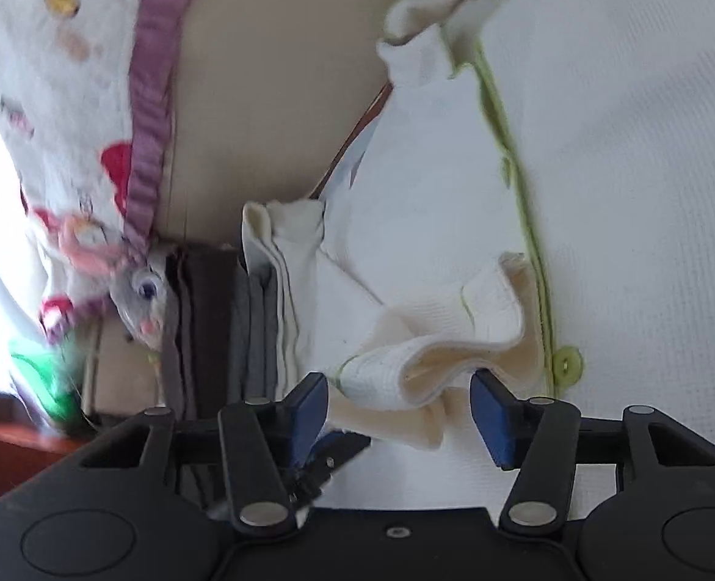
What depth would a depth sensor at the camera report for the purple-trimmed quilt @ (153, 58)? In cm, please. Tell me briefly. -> 37.8 cm from the camera.
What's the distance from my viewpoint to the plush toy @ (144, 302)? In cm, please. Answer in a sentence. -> The camera is 79.3 cm from the plush toy @ (144, 302).
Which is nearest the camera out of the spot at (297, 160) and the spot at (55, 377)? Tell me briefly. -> the spot at (297, 160)
